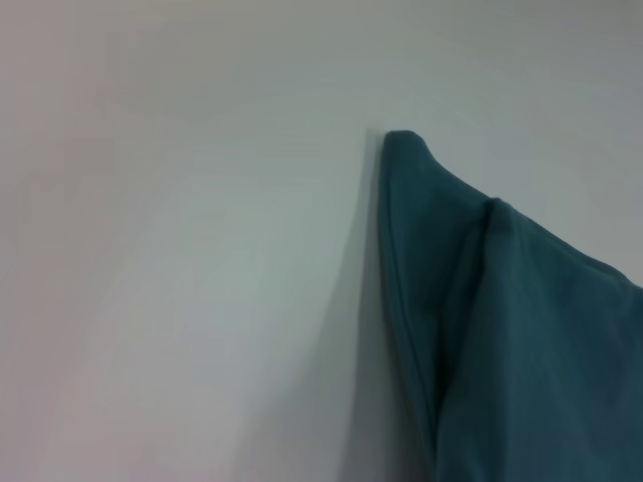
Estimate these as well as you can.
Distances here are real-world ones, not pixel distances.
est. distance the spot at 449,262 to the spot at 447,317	3.5 centimetres.
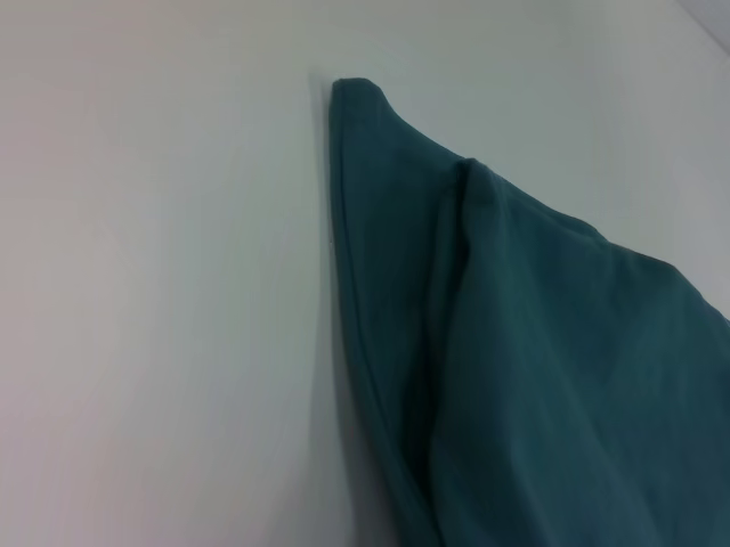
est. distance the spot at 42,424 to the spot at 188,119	11.8 centimetres.
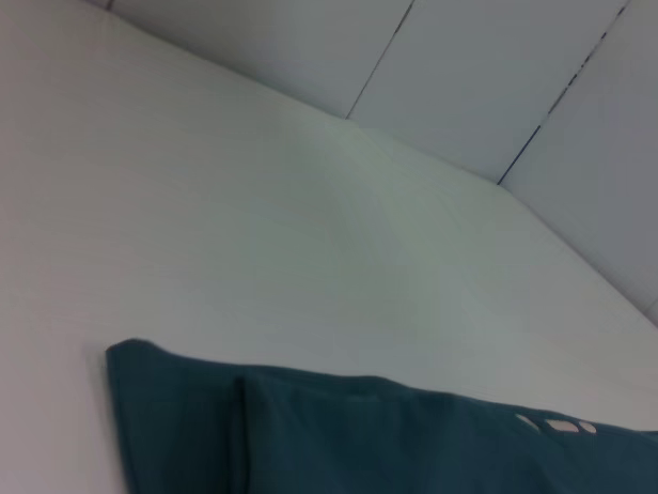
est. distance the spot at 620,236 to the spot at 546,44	35.1 centimetres.
